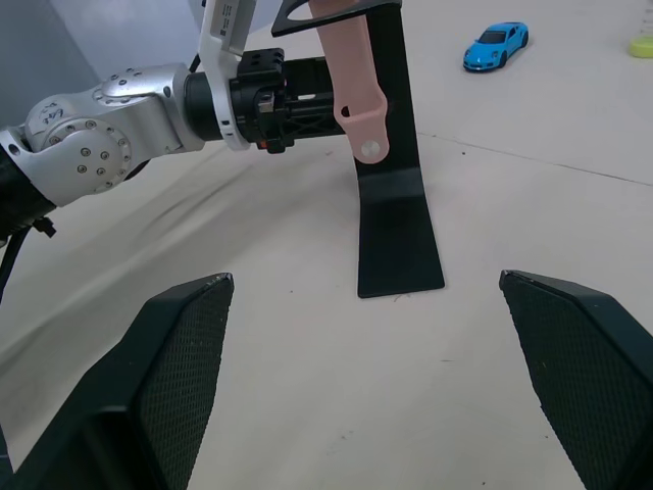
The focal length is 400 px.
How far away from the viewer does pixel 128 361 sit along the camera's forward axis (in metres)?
0.06

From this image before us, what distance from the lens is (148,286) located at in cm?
32.4

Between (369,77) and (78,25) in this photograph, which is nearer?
(369,77)

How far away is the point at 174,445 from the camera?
0.220 feet

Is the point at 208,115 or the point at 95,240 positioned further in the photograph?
the point at 95,240

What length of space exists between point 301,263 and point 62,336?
0.622ft

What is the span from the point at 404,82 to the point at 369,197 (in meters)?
0.09

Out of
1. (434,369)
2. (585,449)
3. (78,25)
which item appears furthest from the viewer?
(78,25)

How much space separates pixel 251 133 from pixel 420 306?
16.5 cm

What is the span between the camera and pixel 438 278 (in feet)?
0.85

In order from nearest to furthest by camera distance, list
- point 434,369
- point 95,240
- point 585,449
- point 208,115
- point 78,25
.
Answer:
point 585,449, point 434,369, point 208,115, point 95,240, point 78,25

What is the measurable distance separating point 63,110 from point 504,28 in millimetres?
448

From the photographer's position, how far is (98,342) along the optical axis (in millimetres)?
293

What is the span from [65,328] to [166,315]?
11.85 inches

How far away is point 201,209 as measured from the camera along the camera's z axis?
382mm

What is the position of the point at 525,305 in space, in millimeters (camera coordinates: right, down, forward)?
(46, 14, 92)

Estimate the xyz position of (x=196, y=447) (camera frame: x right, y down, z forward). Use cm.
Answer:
(-2.4, 3.8, 7.6)

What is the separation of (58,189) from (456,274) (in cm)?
26.2

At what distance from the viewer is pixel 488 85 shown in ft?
1.40

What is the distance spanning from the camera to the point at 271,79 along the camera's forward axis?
0.887 ft

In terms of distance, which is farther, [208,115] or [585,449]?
[208,115]

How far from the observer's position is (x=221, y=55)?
0.850ft

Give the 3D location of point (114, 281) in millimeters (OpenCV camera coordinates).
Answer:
(-176, 33, 337)
